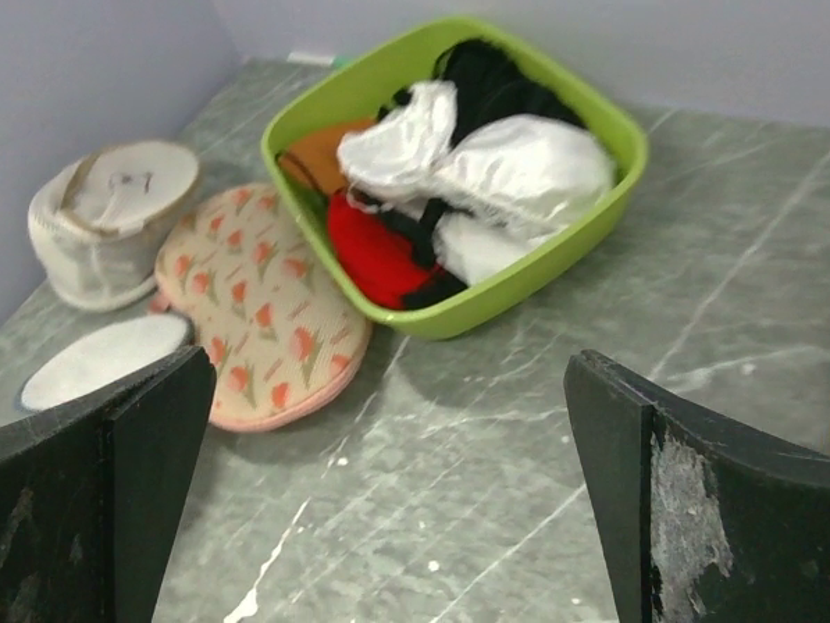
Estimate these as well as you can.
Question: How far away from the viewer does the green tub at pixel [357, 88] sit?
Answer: The green tub at pixel [357, 88] sits about 68.4 cm away.

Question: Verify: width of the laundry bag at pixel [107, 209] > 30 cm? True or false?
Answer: False

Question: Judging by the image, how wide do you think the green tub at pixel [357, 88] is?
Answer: I'd say 28.4 cm.

